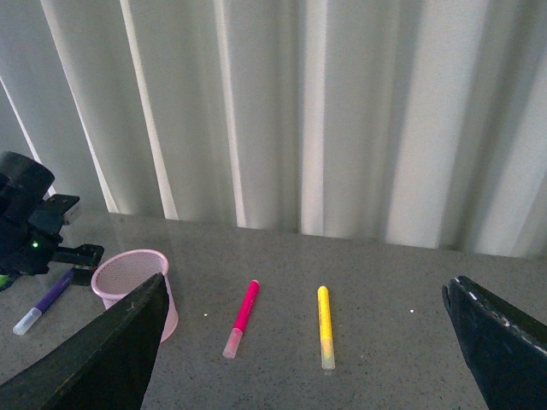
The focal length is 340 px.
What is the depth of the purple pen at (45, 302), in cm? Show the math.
True size ~ 11.8 cm
Opposite edges: (16, 333), (73, 273)
Apparent size = sqrt((73 - 16)**2 + (333 - 273)**2) = 83 px
Distance = focal length * true size / apparent size = 340 * 11.8 / 83 = 48.3 cm
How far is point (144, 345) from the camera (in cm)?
8.5
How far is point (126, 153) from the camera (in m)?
0.700
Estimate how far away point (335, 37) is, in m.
0.472
